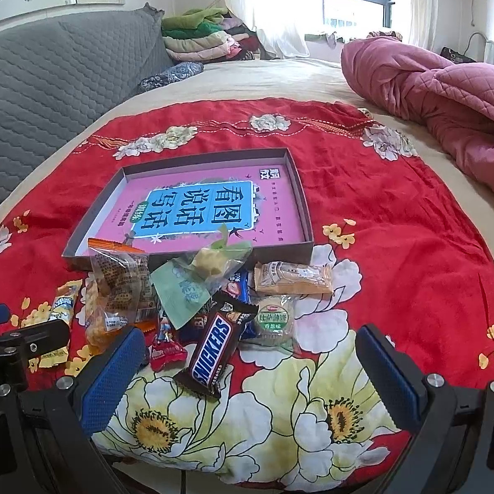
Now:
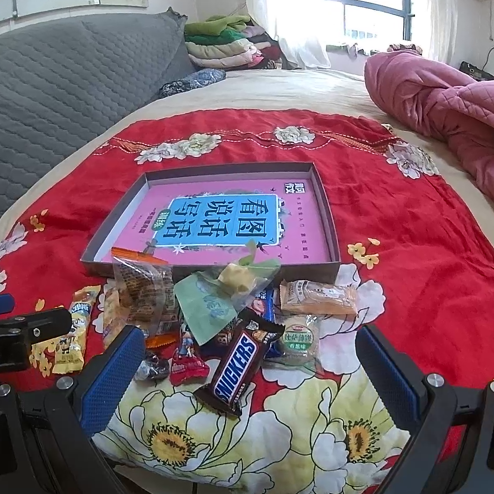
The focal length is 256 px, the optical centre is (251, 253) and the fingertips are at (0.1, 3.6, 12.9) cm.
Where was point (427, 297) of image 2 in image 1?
[406, 275]
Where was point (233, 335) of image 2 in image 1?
[208, 318]
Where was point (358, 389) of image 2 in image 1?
[337, 367]
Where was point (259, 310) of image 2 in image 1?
[234, 292]
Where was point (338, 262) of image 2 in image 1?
[311, 242]
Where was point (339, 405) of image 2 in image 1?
[319, 384]
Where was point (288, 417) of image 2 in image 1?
[267, 397]
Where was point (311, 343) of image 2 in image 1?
[286, 323]
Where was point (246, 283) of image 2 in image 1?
[218, 266]
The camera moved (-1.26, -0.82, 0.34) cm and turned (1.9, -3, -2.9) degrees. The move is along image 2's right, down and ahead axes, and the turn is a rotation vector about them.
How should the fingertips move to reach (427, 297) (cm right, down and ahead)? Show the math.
Match in image 1: (406, 275)
Lens distortion: too large to triangulate
Estimated depth ≈ 22.4 cm
Right of the camera ≈ 18.8 cm
Down from the camera ≈ 4.8 cm
Offset = (right, down, depth) - fingertips = (18.8, 4.8, 22.4) - (0.1, 3.6, 12.9) = (18.7, 1.2, 9.5) cm
Between the fingers? no
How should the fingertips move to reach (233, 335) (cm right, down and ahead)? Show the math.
Match in image 1: (208, 318)
Lens distortion: small
Corrected for the turn = (208, 318) rotated by (-1.9, 3, 2.9) degrees = (218, 325)
Parallax in x = 218 - 233 = -15 px
Pixels from centre = 218 - 251 = -33 px
Depth = (focal length · move right - pixels from centre · move ahead) / parallax = (256 · (-1.26) - (-33) · 0.34) / (-15) = (-322.56 - (-11.22)) / (-15) = -311.34 / (-15) = 20.8 cm
Right of the camera ≈ -1.6 cm
Down from the camera ≈ 6.9 cm
Offset = (right, down, depth) - fingertips = (-1.6, 6.9, 20.8) - (0.1, 3.6, 12.9) = (-1.7, 3.3, 7.9) cm
Between the fingers? no
